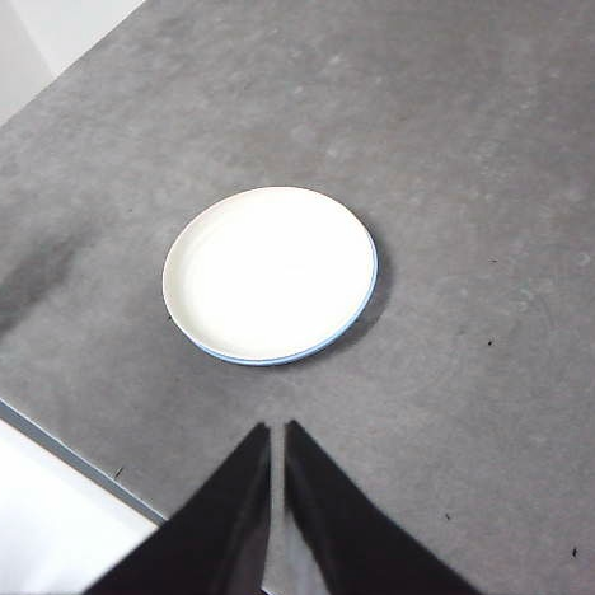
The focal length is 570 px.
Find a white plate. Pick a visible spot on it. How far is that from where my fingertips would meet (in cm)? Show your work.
Where the fingertips would meet: at (279, 441), depth ≈ 12.3 cm
White plate: at (271, 272), depth ≈ 55.9 cm
Ahead = object depth − fingertip depth = 55.9 − 12.3 = 43.6 cm
Right of the fingertips ≈ -0.4 cm
Down from the fingertips ≈ -6.0 cm
Distance = √(ahead² + right² + down²) = √(43.6² + (-0.4)² + (-6.0)²) = 44.0 cm
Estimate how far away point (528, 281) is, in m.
0.500
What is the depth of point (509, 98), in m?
0.636
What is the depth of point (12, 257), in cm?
68.1
